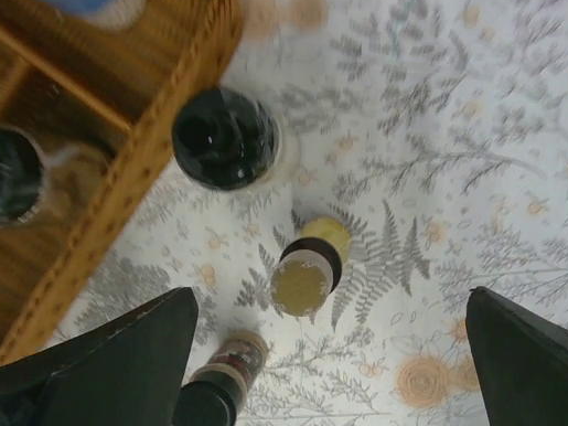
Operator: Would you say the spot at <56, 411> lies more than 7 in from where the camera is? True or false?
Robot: false
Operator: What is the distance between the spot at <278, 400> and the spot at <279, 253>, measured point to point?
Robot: 4.8 in
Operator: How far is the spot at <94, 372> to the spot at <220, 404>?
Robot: 8.4 in
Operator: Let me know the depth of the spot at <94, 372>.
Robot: 3.6 in
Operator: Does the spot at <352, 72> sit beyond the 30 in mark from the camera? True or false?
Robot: false
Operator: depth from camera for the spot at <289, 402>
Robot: 15.3 in
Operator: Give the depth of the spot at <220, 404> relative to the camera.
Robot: 11.3 in
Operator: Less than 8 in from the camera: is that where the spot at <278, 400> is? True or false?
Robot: false
